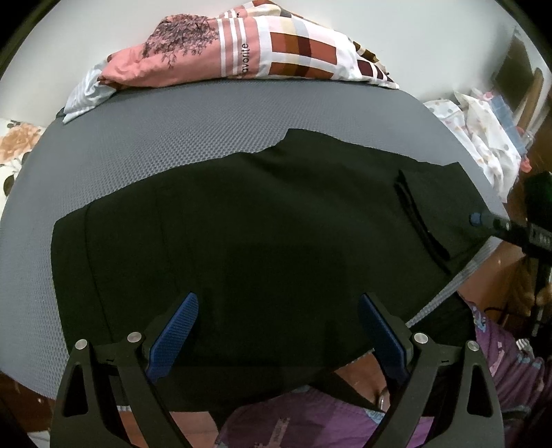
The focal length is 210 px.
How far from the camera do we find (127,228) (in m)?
0.128

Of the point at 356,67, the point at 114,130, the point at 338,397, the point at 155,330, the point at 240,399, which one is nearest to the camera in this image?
the point at 155,330

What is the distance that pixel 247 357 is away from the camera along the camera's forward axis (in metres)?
0.119

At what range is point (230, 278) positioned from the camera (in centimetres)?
13.9

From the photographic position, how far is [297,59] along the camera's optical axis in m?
0.328

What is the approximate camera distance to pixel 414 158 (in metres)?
0.305

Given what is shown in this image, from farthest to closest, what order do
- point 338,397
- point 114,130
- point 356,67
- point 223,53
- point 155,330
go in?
point 356,67
point 223,53
point 114,130
point 338,397
point 155,330

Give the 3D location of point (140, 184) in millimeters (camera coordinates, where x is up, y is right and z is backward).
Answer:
(39, -111, -144)

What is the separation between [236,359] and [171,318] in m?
0.059

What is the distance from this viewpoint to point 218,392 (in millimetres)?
103

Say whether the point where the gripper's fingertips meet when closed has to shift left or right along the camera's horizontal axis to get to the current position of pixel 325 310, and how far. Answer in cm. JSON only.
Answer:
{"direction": "right", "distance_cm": 3.5}

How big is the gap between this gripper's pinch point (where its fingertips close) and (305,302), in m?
0.029

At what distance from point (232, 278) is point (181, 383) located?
0.268 ft

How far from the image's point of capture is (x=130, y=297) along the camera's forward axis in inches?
4.45

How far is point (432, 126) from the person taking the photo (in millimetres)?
436

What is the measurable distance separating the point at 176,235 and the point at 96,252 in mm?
67

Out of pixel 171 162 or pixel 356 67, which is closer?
pixel 171 162

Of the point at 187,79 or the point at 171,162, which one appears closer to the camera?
the point at 171,162

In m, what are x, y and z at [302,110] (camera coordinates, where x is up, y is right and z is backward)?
(0.205, 0.042, -0.311)

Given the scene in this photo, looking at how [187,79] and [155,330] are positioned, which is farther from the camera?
[187,79]

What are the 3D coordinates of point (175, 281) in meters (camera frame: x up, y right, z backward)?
(-0.033, -0.068, -0.129)

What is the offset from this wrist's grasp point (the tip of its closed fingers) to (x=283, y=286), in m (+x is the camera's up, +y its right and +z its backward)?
(-0.002, 0.004, -0.015)

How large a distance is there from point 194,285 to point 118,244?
0.217ft

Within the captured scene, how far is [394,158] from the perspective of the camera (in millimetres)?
267

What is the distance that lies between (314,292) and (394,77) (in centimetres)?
92.8

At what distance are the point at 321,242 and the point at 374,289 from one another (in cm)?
6.3

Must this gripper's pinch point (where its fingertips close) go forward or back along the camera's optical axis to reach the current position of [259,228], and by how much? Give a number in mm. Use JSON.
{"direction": "forward", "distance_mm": 27}
